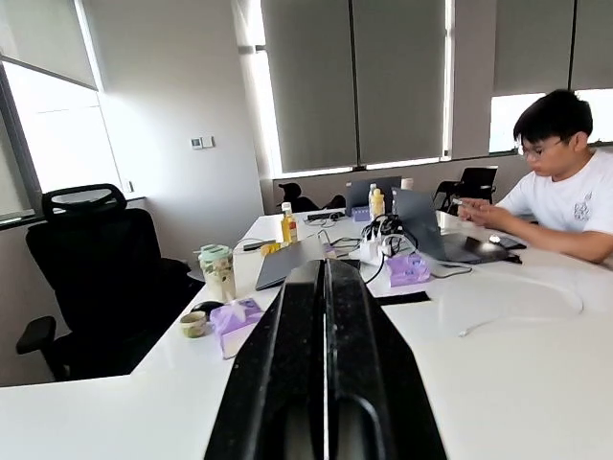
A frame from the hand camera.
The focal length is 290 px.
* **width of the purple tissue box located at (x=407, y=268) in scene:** 10 centimeters.
